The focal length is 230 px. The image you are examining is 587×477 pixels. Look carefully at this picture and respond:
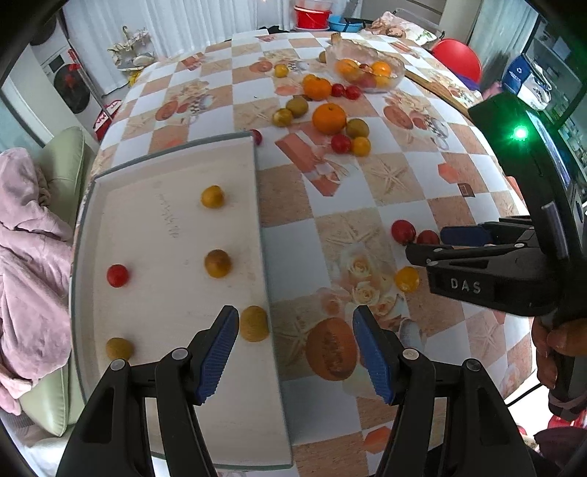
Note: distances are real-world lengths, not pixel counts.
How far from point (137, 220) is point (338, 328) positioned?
0.225 meters

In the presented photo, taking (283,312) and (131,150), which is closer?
(283,312)

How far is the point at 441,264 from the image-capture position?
11.3cm

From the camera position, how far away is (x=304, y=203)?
20.7 centimetres

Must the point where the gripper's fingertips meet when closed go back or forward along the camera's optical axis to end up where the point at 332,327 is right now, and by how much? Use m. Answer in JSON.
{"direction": "forward", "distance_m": 0.043}

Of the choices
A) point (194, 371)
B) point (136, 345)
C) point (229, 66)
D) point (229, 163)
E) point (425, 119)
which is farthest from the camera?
point (229, 66)

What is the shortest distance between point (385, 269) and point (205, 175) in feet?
0.652

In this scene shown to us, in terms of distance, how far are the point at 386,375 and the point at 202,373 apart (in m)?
0.063

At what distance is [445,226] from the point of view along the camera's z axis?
0.660 feet

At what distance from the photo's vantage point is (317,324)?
6.87 inches

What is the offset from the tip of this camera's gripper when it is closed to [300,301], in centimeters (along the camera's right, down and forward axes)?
(0.4, 0.6, 5.0)

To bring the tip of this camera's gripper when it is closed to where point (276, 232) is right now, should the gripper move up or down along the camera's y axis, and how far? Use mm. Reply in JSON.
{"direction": "up", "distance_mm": 51}

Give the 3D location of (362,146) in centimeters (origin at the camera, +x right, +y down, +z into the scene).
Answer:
(7.0, -10.9, 21.3)

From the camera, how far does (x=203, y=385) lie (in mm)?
61

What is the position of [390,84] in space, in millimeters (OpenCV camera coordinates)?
(137, -239, 241)

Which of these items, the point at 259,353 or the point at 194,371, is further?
the point at 259,353

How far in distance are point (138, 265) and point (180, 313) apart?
6.9 cm

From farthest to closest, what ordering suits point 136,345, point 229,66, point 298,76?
point 229,66 → point 298,76 → point 136,345

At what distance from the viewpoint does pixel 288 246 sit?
0.639 ft

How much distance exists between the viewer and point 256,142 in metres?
0.223

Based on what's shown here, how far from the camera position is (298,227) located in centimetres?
20.0

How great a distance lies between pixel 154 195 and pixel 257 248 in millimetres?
134

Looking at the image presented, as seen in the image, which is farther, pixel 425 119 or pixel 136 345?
pixel 425 119

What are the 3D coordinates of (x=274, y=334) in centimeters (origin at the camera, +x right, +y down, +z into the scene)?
(-1.7, 6.7, 17.3)

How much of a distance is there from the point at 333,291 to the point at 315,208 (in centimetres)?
7.7

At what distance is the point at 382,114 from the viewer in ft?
0.826

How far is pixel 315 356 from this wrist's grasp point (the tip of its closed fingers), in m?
0.064
